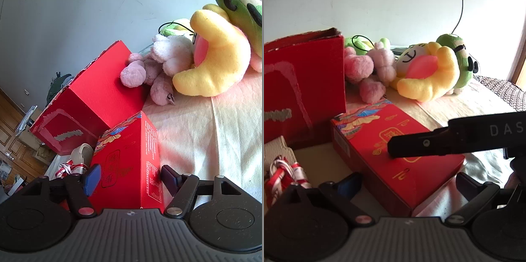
Query: Depth to the flat red gift box near 388,167, please. (Unit: m) Round it. Leave out the unit.
Result: 0.13
Query: Depth to the red-and-white ribbon keychain near 285,172, please. (Unit: m) Round it. Leave out the unit.
Result: 0.12
Query: Depth to the tall red open-top container near 289,96, please. (Unit: m) Round it. Leave out the unit.
Result: 0.14
Query: Depth to the woven mat near 505,89, please. (Unit: m) Round it. Leave out the unit.
Result: 1.04
Query: Depth to point 302,46, please. (Unit: m) Round it. Leave out the unit.
Result: 0.12
Query: Depth to point 435,209, please. (Unit: m) Round it. Leave out the unit.
Result: 0.14
Query: I want to know how far point 350,42 is from the camera. (Unit: m) Round it. Leave out the unit.
Result: 0.40
Query: Does point 302,173 lie beyond 0.2 m of the camera?
Result: no
